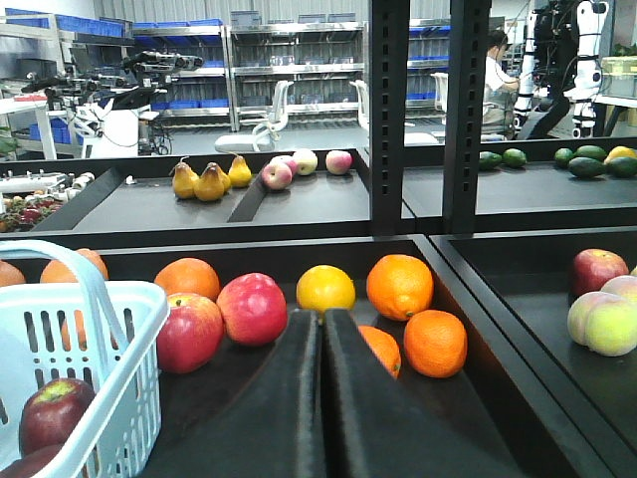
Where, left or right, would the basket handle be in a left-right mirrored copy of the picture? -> right
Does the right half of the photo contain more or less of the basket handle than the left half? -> less
